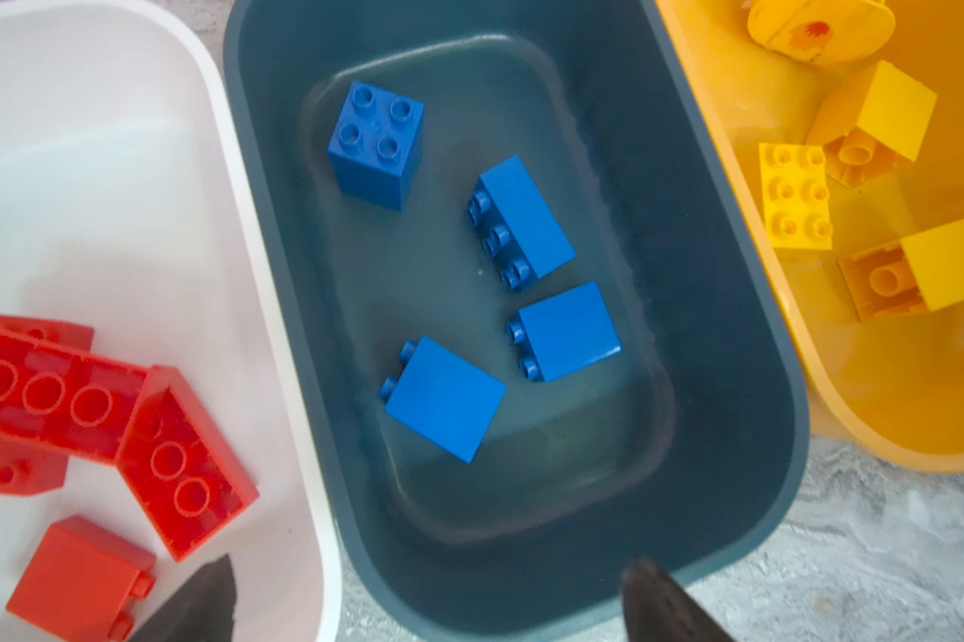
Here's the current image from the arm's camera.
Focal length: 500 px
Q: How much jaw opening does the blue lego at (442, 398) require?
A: 3.9 cm
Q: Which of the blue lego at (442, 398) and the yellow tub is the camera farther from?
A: The yellow tub
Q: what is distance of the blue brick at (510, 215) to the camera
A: 20.6 cm
